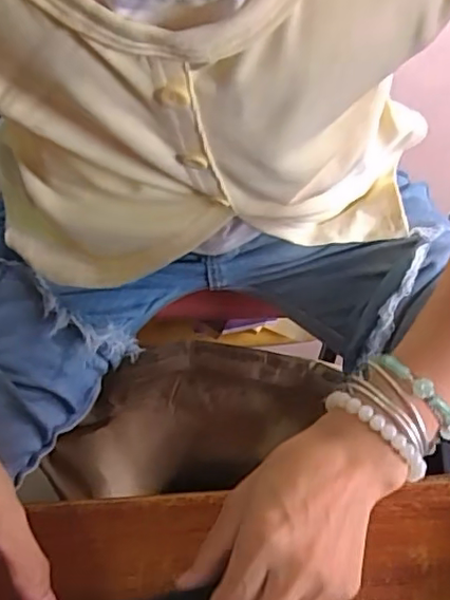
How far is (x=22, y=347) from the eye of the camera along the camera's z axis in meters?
0.463

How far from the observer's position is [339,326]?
51.4 centimetres

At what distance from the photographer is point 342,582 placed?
280 mm

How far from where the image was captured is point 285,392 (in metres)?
0.655

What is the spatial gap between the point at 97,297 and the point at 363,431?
27.6cm

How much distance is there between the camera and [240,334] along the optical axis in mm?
686

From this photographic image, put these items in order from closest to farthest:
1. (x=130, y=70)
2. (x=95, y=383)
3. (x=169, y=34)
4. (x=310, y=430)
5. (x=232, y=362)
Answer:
(x=169, y=34)
(x=130, y=70)
(x=310, y=430)
(x=95, y=383)
(x=232, y=362)

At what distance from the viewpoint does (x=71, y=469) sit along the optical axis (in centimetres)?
58.4

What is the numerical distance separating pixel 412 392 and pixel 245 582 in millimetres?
129

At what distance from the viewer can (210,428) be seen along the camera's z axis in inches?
27.26

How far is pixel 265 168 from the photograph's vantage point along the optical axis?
0.320 m

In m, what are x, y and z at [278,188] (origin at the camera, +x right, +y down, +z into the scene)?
(0.030, -0.063, 0.358)

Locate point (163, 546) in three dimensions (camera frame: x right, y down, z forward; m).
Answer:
(-0.034, 0.138, 0.330)

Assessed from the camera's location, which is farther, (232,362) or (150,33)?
(232,362)

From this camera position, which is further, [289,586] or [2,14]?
[289,586]

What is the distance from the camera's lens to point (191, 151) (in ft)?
1.023

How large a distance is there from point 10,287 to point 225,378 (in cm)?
25.6

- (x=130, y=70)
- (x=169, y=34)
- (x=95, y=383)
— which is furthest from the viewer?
(x=95, y=383)

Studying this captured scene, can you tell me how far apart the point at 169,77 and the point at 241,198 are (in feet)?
0.411

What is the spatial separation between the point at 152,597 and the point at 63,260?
0.861 ft

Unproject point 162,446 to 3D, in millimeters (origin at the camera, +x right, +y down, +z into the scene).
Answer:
(-73, 170, 698)

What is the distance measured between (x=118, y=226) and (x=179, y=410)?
0.988 feet

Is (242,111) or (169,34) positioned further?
(242,111)
